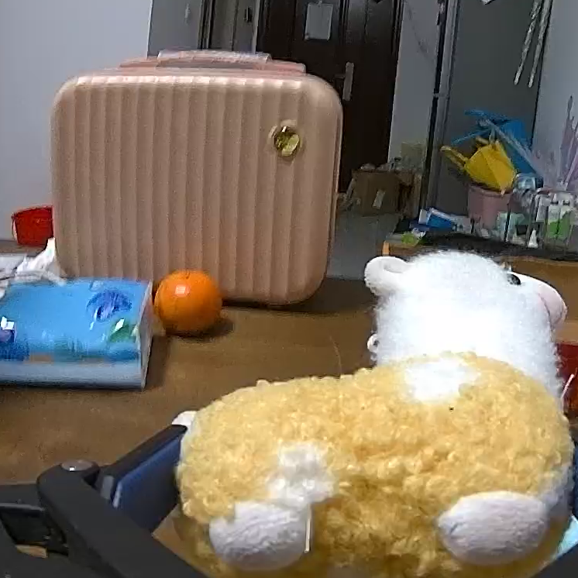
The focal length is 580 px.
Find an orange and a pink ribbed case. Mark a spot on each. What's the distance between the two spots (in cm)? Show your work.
Orange: pixel (187, 301), depth ~ 50.1 cm
Pink ribbed case: pixel (194, 176), depth ~ 53.4 cm
Offset in the image plane ~ 12.1 cm
Depth offset = 53.4 - 50.1 = 3.3 cm
Distance = sqrt(offset in the image plane**2 + depth offset**2) = sqrt(12.1**2 + 3.3**2) = 12.5 cm
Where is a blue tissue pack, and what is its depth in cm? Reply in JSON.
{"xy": [66, 331], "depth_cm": 39.2}
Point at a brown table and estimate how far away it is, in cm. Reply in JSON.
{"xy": [261, 360], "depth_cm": 48.8}
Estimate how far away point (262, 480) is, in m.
0.11
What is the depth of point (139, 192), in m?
0.54
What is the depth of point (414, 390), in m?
0.12
